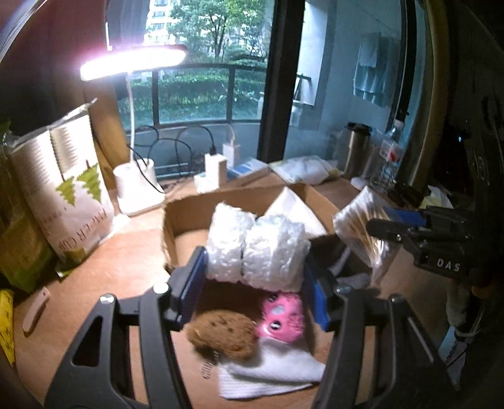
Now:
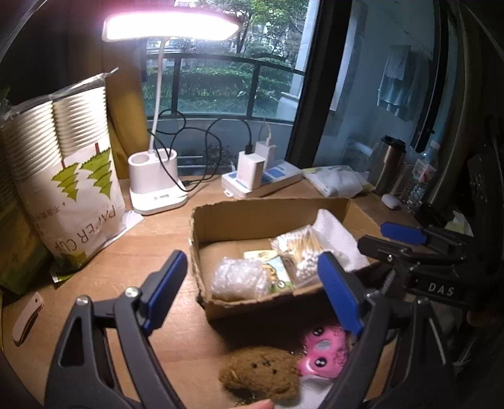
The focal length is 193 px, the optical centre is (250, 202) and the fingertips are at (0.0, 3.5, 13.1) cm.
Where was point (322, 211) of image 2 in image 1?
[281, 197]
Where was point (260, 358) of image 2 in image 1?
[218, 318]
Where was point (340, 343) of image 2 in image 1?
[293, 308]
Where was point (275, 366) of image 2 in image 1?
[231, 326]
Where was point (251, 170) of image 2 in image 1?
[216, 169]
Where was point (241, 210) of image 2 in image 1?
[205, 202]
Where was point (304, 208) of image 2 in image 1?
[263, 195]
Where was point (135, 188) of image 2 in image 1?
[121, 194]
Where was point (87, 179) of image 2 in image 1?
[81, 188]
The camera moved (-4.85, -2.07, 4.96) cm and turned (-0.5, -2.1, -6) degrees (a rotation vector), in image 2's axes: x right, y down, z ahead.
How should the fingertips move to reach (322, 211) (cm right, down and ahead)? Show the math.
Match in image 1: (281, 197)
Lens distortion: too large to triangulate
Estimated depth ≈ 28.7 cm
Right of the camera ≈ 11.3 cm
Down from the camera ≈ 1.3 cm
From the fingertips = (right, down, depth) − fingertips = (11.3, 1.3, 28.7) − (0.0, 3.5, 13.1) = (11.3, -2.2, 15.6) cm
Between the fingers? no
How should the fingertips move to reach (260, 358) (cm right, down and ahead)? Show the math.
Match in image 1: (218, 318)
Lens distortion: too large to triangulate
Estimated depth ≈ 13.1 cm
Right of the camera ≈ 0.9 cm
Down from the camera ≈ 13.9 cm
From the fingertips = (right, down, depth) − fingertips = (0.9, 13.9, 13.1) − (0.0, 3.5, 13.1) = (0.9, 10.4, 0.0) cm
Between the fingers? no
